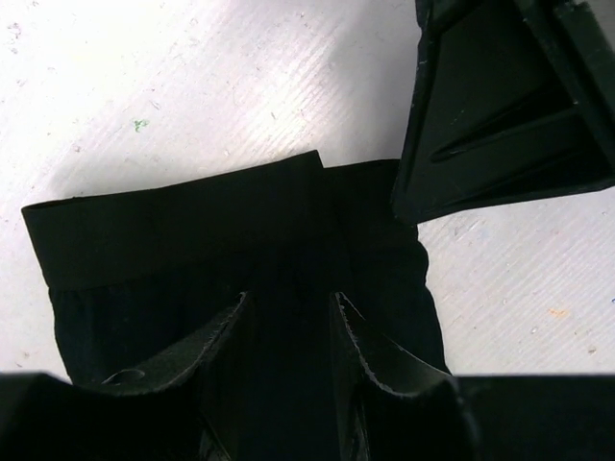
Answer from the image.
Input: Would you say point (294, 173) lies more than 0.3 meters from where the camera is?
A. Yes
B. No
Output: B
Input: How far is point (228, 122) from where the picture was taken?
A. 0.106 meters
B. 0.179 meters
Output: B
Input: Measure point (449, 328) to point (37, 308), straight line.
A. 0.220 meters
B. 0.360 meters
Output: A
